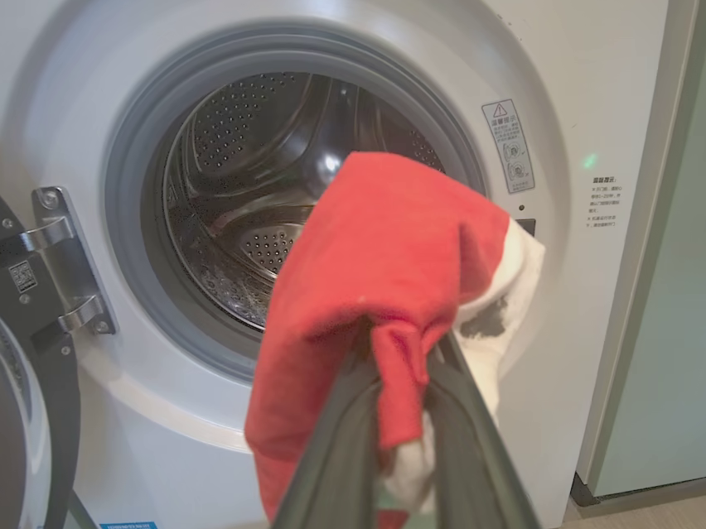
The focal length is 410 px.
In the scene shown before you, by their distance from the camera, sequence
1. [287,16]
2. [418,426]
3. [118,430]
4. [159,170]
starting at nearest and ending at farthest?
[418,426]
[287,16]
[159,170]
[118,430]

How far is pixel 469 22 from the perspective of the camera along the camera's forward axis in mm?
290

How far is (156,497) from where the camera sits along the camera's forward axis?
50.6cm

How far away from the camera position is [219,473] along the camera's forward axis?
487mm

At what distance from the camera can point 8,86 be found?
1.051 feet

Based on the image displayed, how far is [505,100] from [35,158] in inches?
14.93

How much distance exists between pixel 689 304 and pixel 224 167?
635 millimetres

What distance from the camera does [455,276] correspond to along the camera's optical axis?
0.089 metres

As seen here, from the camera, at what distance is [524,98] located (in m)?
0.312

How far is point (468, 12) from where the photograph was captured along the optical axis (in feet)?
0.933

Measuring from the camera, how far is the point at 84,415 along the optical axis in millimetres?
453

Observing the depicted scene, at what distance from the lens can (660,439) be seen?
474mm

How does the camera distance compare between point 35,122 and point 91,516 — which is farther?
point 91,516

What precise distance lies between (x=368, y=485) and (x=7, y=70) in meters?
0.393

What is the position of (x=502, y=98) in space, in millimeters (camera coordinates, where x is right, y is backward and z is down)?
(121, -317, -135)

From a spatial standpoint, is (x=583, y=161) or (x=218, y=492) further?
(x=218, y=492)

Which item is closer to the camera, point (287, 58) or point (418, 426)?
point (418, 426)

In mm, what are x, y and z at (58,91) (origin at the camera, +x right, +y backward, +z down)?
(-219, -333, -130)

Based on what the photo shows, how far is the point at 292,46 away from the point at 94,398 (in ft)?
1.270

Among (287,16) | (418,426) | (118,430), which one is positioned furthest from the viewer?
(118,430)

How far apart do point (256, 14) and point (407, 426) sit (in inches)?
12.61

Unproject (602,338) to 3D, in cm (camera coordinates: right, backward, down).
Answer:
(26.2, -39.8, 7.9)

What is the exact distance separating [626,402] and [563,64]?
15.54 inches
